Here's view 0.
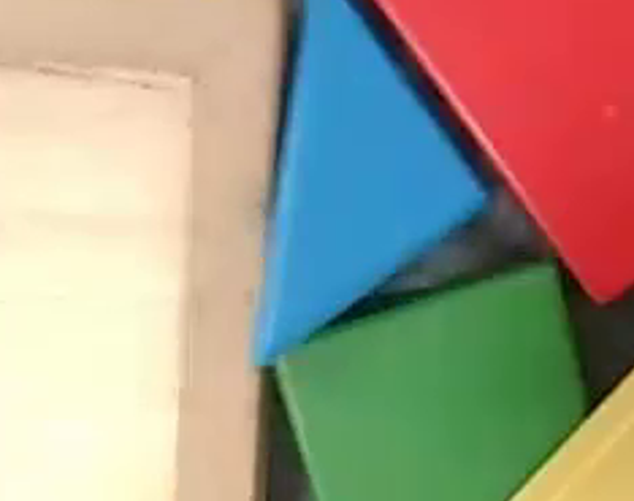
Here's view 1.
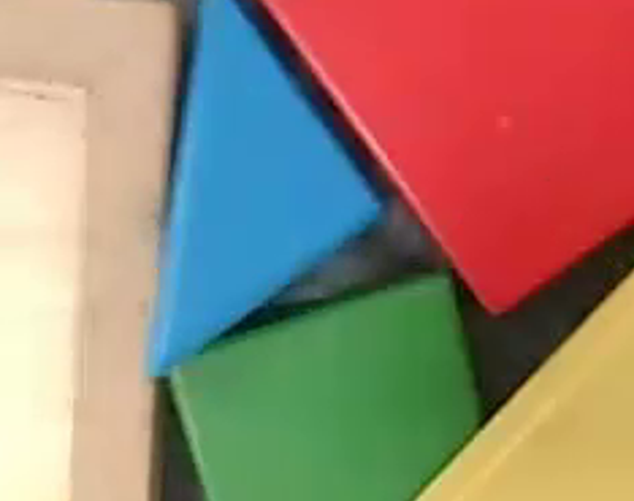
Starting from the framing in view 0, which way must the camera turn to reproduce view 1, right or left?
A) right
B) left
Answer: A)
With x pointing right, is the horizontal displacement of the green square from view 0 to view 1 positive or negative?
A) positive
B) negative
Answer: B)
